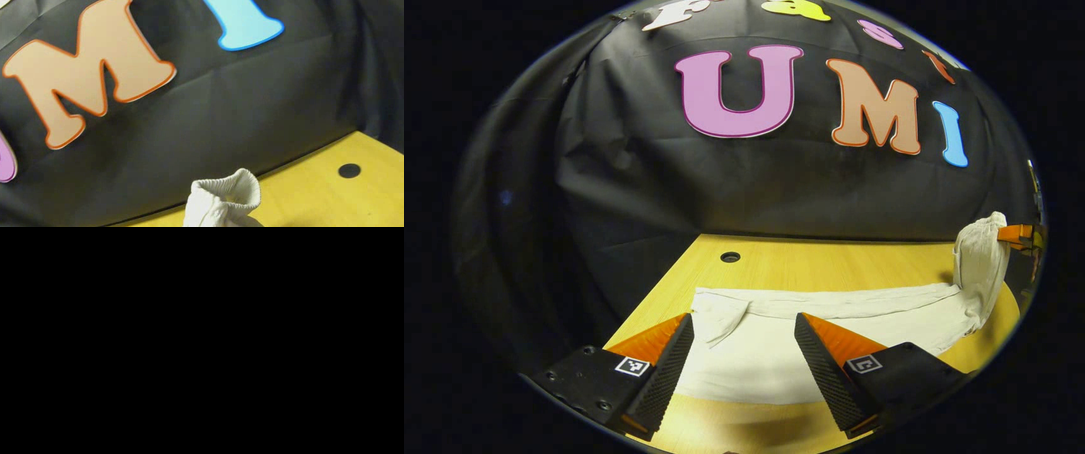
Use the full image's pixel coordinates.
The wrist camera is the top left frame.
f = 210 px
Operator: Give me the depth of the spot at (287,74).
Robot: The z-distance from the camera to the spot at (287,74) is 35.4 cm.
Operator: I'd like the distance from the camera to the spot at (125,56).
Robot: The image puts the spot at (125,56) at a depth of 32.1 cm.
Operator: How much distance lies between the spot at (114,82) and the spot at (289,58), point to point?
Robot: A straight line from the spot at (114,82) to the spot at (289,58) would be 30.8 cm long.
